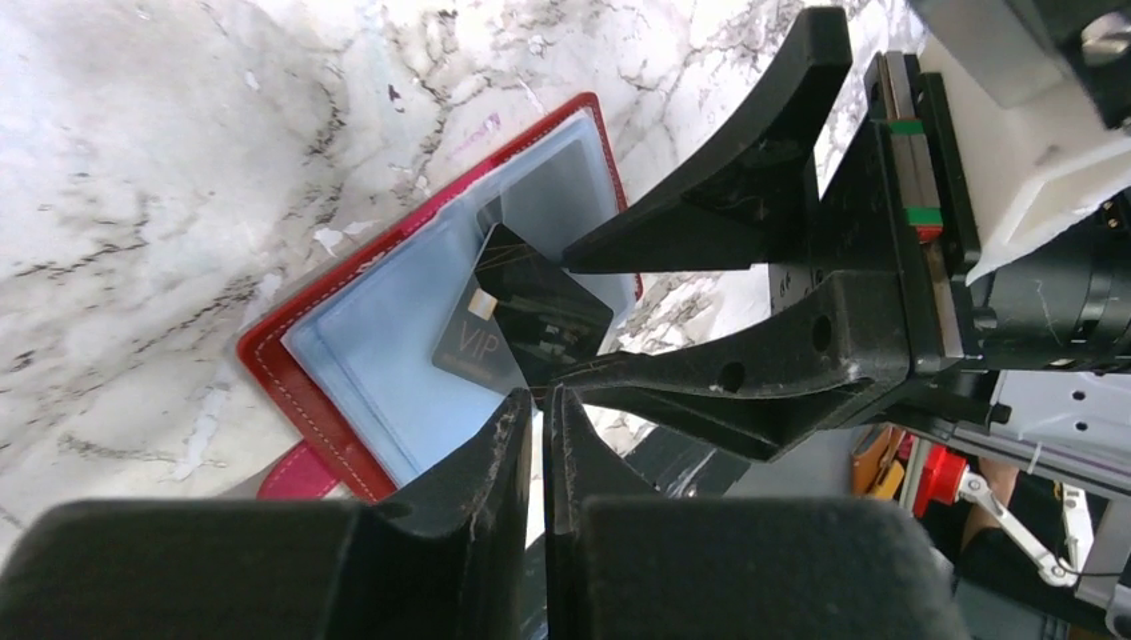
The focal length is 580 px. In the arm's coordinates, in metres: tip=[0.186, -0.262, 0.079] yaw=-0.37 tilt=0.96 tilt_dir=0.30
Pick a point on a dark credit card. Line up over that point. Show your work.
Dark credit card: at (528, 326)
Spot straight below the gripper: (403, 341)
Offset right in the image ≈ 0.051 m
Offset up in the image ≈ -0.007 m (measured parallel to the ground, though from here the point appears above the landing spot)
Image right, in the arm's axes = (cos(yaw), sin(yaw)) = (cos(-0.37), sin(-0.37)) = (0.932, -0.362)
Image up, in the arm's axes = (-sin(yaw), cos(yaw)) = (0.362, 0.932)
Move = offset right × image right + offset up × image up = 0.051 × (0.932, -0.362) + (-0.007) × (0.362, 0.932) = (0.045, -0.025) m
Goal = tip + move = (0.186, -0.262) + (0.045, -0.025) = (0.231, -0.287) m
Distance to move = √(0.045² + (-0.025)²) = 0.051 m
Already lined up (within 0.02 m)? 0.051 ≥ 0.02, so no
